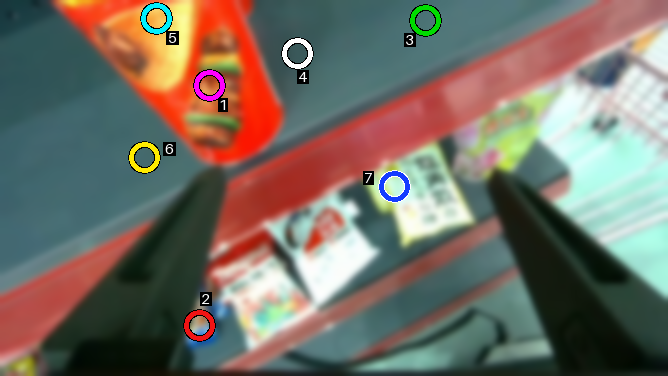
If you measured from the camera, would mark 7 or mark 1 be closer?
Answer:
mark 1
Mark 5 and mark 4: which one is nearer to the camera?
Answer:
mark 5
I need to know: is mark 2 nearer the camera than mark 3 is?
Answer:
No
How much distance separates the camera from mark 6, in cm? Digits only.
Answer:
22.4
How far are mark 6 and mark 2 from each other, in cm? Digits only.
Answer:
41.4
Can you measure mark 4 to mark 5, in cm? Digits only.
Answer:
12.8
